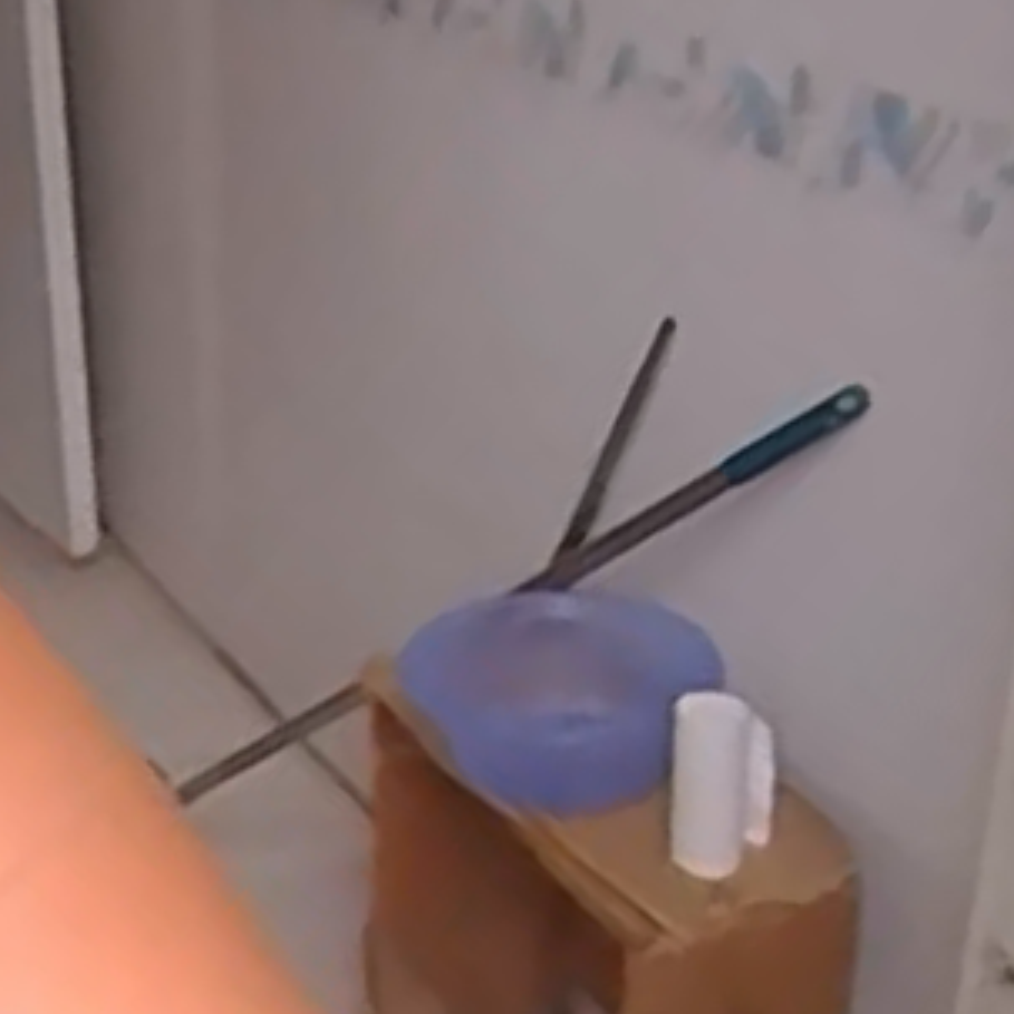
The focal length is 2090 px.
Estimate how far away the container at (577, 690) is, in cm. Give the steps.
Opposite edges: (394, 681), (724, 681)
True span ≈ 25.7 cm
Apparent span = 724 − 394 = 330 px
Depth = focal length × true span ÷ apparent span = 2090 × 25.7 ÷ 330 = 162.8 cm
